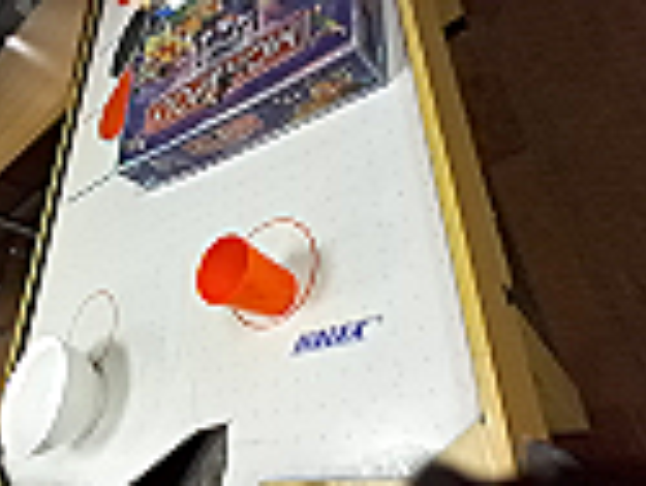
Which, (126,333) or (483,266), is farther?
(126,333)

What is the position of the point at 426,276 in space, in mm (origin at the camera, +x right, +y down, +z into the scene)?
(83, 27, 382)

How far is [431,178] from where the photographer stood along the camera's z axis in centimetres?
41.2

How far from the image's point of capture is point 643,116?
3.539 feet

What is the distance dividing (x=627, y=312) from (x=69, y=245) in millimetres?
1071

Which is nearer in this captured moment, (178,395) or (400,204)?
(400,204)

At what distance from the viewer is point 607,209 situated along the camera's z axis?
41.42 inches

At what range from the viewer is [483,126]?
131.9cm

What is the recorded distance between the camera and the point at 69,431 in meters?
0.524

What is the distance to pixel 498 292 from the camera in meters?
0.403

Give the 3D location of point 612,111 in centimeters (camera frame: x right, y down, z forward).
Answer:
(67.8, -31.0, 112.3)

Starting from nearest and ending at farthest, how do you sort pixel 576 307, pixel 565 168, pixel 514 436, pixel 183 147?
pixel 514 436, pixel 183 147, pixel 576 307, pixel 565 168

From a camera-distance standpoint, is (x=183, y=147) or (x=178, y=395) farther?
(x=183, y=147)

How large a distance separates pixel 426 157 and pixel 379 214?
6.5 cm

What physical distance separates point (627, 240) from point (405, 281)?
2.761ft

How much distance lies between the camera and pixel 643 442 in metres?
0.878

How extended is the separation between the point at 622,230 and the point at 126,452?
1029mm

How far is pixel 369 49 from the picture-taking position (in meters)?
0.459

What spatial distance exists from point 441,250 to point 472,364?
96mm

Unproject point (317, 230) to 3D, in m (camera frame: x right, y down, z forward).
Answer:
(-0.006, -0.013, 0.471)

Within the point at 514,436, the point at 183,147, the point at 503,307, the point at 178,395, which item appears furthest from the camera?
the point at 183,147

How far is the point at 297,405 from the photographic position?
410mm

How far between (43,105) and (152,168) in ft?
2.733
